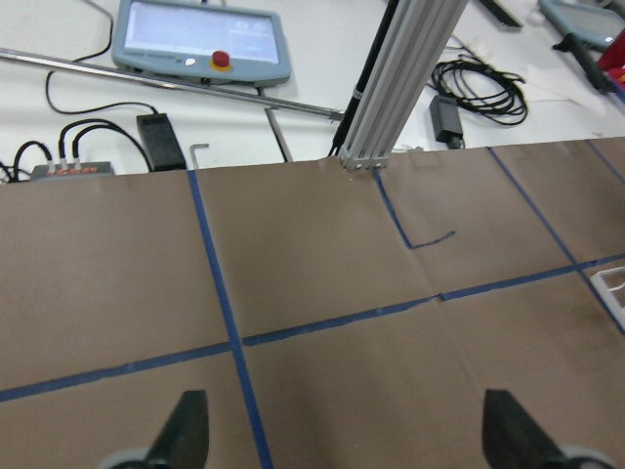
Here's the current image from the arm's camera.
The depth of the point at column 229, row 21 is 86.2 centimeters.
Measured from the camera, the closer of the point at column 277, row 87 and the point at column 161, row 288 is the point at column 161, row 288.
Comparing the point at column 572, row 124 and the point at column 36, row 97, the smaller distance from the camera belongs to the point at column 36, row 97.
The Euclidean distance from the point at column 572, row 124 to the point at column 577, row 99 measures 12.1 centimeters.
